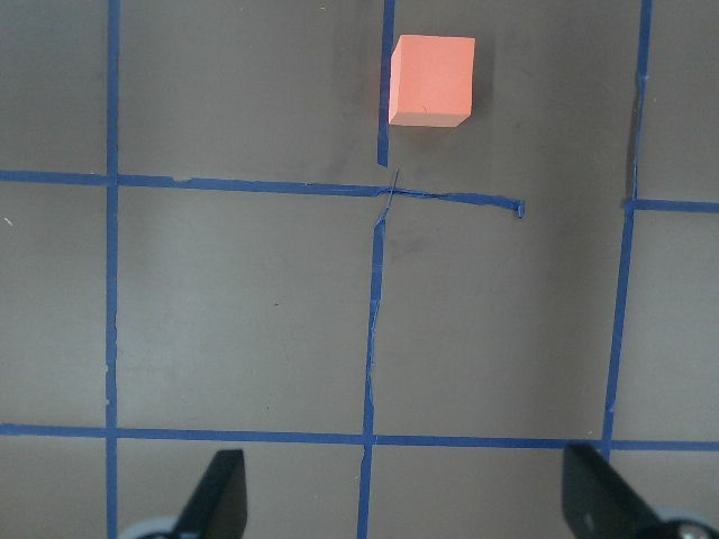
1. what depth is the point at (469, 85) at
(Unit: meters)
About 0.418 m.
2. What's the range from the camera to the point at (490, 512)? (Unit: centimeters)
About 52.3 cm.
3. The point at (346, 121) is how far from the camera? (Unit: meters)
About 0.476 m.
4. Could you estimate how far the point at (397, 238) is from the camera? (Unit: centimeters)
About 48.9 cm.
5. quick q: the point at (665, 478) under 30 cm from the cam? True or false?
False.
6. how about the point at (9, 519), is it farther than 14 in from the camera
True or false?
True.
